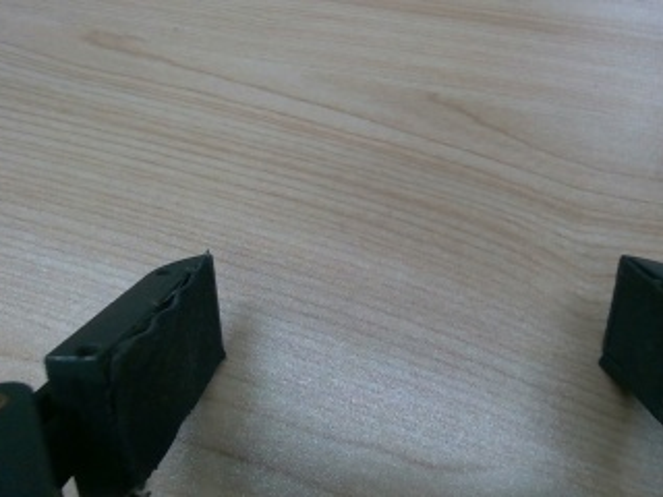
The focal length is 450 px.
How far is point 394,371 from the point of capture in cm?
9.7

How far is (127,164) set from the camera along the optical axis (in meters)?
0.131

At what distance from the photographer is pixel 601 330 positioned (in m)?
0.097

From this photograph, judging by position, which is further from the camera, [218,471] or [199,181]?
[199,181]

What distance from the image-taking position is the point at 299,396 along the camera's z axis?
9.7 centimetres

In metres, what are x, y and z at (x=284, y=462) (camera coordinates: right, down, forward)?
(-0.009, 0.043, 0.091)

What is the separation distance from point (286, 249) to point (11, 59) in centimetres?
11.8

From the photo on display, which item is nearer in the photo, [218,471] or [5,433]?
[5,433]

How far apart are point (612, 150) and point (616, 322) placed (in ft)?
0.209

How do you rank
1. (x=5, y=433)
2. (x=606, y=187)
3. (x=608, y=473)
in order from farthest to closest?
(x=606, y=187) → (x=608, y=473) → (x=5, y=433)

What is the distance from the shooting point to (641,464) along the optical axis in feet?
0.275

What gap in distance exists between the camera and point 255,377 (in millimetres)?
99

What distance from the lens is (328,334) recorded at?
0.103 m

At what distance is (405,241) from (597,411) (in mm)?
57

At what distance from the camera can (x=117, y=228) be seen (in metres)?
0.121

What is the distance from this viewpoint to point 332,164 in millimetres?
125

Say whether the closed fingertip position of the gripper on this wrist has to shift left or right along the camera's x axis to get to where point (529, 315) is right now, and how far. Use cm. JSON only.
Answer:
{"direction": "right", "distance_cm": 2.6}

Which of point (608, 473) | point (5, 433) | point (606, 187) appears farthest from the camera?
point (606, 187)

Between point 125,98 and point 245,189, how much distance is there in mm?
53

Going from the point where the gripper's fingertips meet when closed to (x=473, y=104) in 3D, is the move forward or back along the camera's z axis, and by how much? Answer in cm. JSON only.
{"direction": "forward", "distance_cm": 2.1}

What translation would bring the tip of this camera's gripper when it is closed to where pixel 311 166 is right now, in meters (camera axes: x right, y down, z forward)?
(-0.025, -0.031, 0.014)

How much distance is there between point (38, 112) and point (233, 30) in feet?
0.212

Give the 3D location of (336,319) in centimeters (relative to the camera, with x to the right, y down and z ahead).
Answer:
(0.1, 1.6, 10.4)

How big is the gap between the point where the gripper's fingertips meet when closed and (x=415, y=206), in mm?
21

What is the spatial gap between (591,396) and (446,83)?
97 millimetres

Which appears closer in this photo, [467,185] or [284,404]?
[284,404]

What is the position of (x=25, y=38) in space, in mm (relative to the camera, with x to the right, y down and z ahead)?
(-101, -70, 159)
